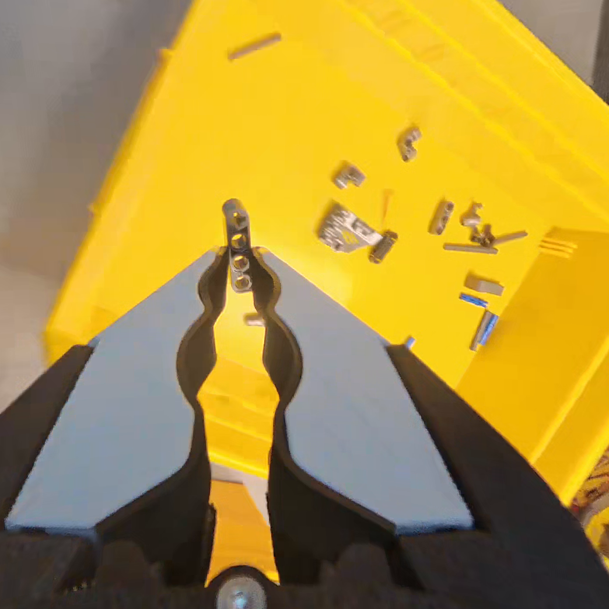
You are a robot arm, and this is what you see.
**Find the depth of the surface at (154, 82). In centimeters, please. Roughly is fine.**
20 centimetres

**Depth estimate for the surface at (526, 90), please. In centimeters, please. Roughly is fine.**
22 centimetres

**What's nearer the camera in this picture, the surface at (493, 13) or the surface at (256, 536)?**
the surface at (493, 13)

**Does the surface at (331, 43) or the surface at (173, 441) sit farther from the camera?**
the surface at (331, 43)

